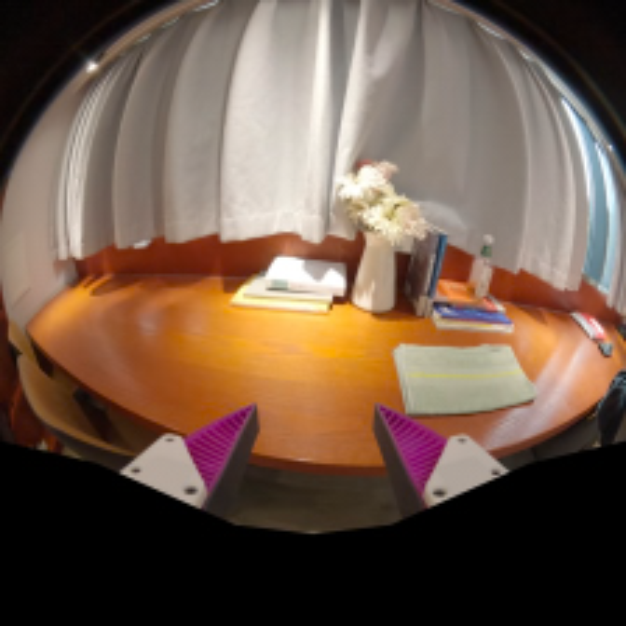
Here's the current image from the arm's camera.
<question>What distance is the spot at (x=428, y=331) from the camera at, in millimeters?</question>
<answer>585</answer>
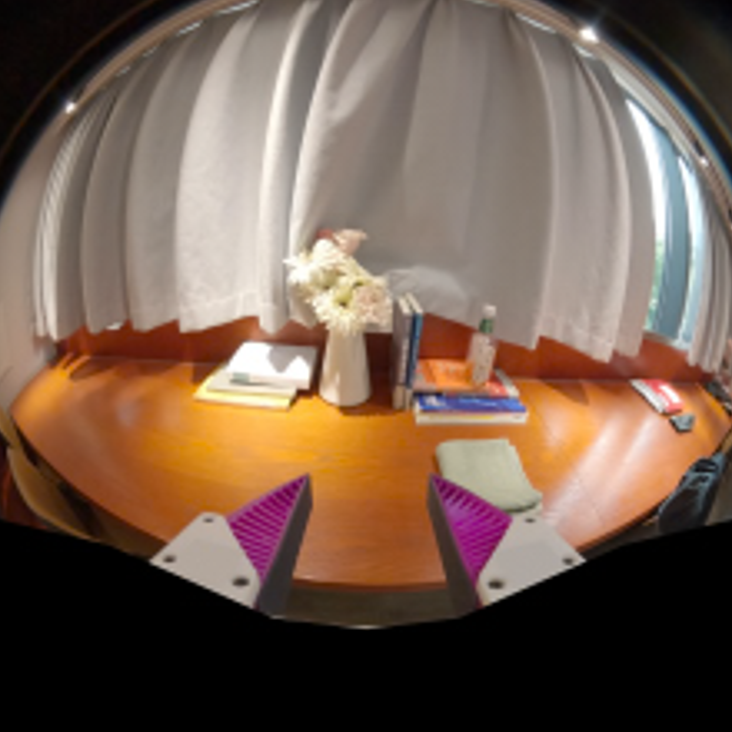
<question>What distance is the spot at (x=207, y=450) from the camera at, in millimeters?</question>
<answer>530</answer>
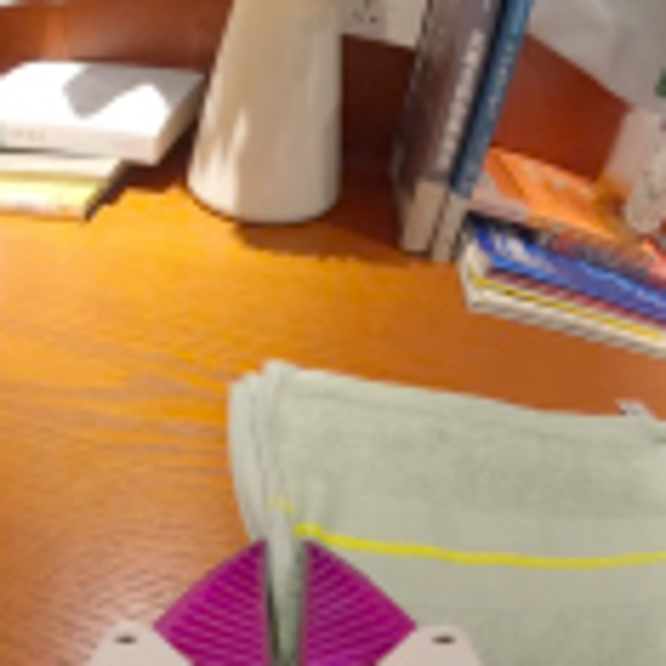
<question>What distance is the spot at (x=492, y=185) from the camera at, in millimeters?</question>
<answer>408</answer>
